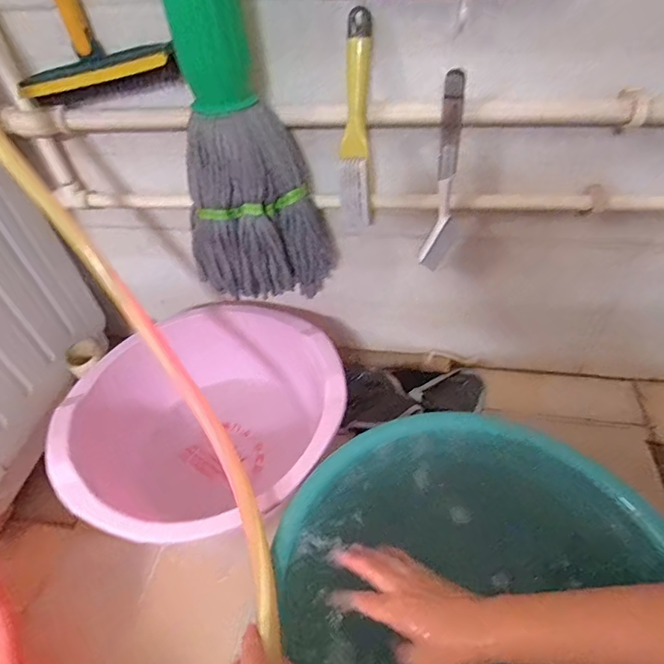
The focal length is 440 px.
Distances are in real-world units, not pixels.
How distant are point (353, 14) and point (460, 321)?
50.3cm

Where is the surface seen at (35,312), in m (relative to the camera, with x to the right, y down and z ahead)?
(-0.441, -0.029, 0.650)

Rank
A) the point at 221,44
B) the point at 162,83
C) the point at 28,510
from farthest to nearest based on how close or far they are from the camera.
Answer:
1. the point at 28,510
2. the point at 162,83
3. the point at 221,44

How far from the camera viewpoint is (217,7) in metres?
0.413

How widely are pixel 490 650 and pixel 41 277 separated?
28.83 inches

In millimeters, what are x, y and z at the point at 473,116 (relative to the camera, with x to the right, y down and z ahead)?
(164, -250, 507)

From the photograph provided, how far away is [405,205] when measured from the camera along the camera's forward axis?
0.597 m

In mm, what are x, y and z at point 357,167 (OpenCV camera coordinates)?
(30, -191, 508)

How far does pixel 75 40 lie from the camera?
1.676 ft

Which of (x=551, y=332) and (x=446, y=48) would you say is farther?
(x=551, y=332)

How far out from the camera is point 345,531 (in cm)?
48.4

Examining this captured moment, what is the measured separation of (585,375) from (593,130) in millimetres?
475

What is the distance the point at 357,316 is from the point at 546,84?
0.456 m

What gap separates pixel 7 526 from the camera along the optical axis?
2.196ft

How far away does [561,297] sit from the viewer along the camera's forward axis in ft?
2.388

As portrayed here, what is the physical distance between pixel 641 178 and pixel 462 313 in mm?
322

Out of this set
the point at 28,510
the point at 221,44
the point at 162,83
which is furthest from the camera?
the point at 28,510

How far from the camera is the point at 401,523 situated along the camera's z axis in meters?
0.492

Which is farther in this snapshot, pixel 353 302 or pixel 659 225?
pixel 353 302

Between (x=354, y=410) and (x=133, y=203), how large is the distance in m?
0.506

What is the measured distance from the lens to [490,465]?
519mm

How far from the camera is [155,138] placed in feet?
2.046
